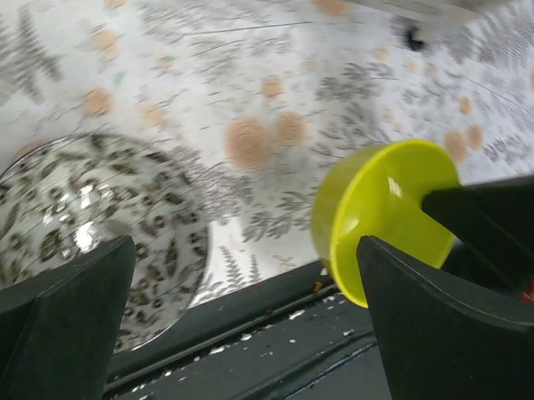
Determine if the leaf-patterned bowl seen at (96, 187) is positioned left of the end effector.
yes
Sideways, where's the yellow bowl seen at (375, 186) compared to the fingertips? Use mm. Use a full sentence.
The lateral offset of the yellow bowl seen at (375, 186) from the gripper fingertips is 92 millimeters to the right.
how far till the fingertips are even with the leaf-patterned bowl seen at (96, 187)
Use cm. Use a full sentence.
The approach-axis offset between the TCP and the leaf-patterned bowl seen at (96, 187) is 7.2 centimeters.
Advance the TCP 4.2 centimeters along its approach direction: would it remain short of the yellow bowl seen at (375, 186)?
yes
